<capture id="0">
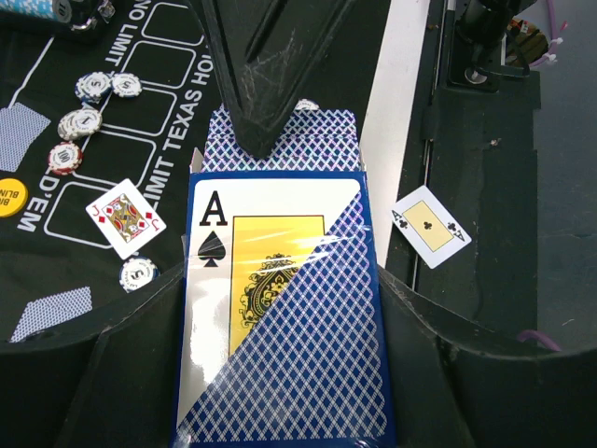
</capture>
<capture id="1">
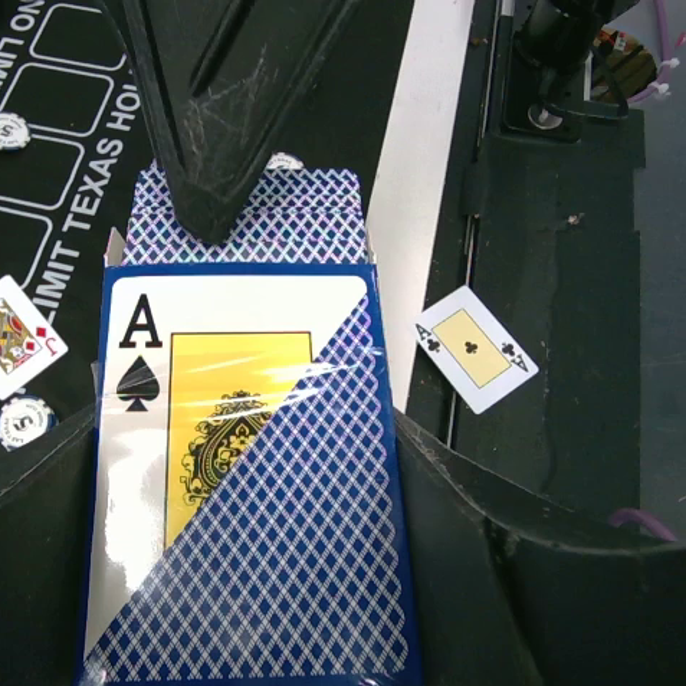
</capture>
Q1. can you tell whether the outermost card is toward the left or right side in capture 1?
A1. right

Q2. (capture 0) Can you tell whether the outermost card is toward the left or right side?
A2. right

